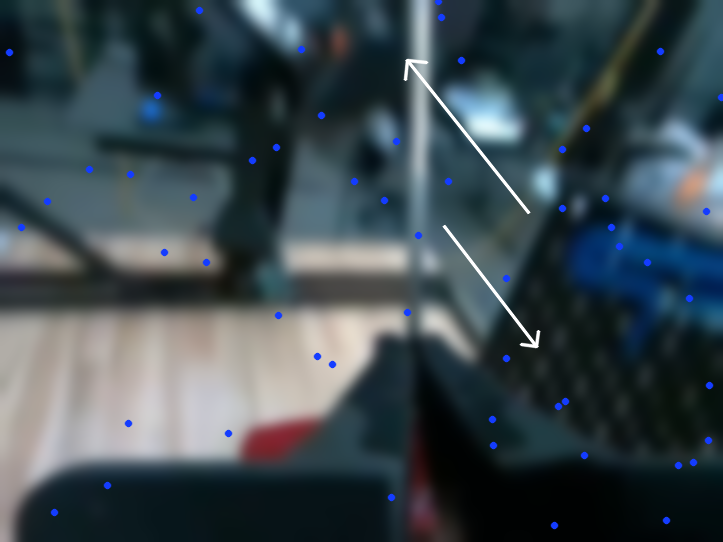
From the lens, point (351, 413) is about 7 centimeters away.
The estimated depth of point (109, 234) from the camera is 216 centimeters.
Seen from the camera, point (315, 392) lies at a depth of 66 centimeters.
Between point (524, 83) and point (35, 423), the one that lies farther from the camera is point (524, 83).
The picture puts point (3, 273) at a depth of 69 centimeters.
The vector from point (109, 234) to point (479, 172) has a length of 256 centimeters.
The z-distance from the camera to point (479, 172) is 365 centimeters.
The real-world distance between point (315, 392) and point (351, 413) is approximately 61 centimeters.
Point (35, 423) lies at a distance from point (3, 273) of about 27 centimeters.
